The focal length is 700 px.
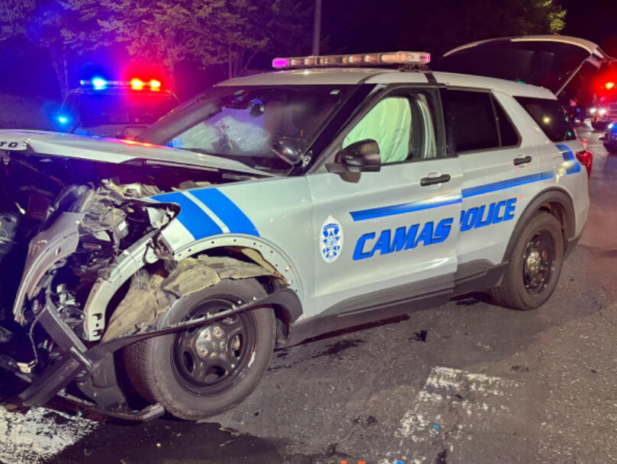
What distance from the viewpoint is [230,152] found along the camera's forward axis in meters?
4.83

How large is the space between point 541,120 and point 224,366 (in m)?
3.73

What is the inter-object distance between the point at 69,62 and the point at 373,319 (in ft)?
114

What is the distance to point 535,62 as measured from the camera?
22.8 feet

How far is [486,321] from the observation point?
19.5 feet

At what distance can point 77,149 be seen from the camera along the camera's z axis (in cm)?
356

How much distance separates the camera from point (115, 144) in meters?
4.01

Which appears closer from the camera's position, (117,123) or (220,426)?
(220,426)

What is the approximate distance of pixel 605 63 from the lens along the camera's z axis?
7407mm

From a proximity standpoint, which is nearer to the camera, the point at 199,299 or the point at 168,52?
the point at 199,299

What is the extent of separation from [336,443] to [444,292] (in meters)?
1.69

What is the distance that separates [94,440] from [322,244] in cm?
168

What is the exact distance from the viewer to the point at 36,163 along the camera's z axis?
4.04 m

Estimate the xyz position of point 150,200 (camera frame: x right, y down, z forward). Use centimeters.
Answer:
(-78, -16, 343)

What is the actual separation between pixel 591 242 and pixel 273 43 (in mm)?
20637

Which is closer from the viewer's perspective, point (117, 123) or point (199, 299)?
point (199, 299)

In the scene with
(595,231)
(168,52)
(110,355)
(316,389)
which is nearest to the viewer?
(110,355)

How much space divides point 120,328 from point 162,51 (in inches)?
906

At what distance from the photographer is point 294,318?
13.5 feet

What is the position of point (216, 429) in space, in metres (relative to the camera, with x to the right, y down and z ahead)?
(-0.51, 1.10, 3.81)

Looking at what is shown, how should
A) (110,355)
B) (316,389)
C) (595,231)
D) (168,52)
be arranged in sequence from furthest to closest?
(168,52) > (595,231) > (316,389) > (110,355)

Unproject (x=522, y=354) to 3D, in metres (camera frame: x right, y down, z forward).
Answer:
(1.55, 0.90, 5.23)

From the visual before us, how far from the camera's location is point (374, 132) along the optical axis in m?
4.72
